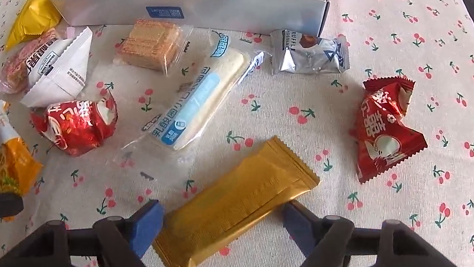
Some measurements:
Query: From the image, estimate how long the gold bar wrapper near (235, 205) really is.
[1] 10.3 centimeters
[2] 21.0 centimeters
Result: 1
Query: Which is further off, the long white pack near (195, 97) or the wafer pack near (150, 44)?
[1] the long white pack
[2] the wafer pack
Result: 2
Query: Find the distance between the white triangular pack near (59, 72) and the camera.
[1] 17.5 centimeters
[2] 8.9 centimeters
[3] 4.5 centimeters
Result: 1
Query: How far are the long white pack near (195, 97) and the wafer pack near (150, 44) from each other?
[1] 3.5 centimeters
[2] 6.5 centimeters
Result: 2
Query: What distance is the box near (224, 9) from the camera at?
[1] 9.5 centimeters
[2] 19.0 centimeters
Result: 2
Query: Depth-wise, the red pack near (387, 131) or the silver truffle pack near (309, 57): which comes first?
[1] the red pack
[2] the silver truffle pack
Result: 1
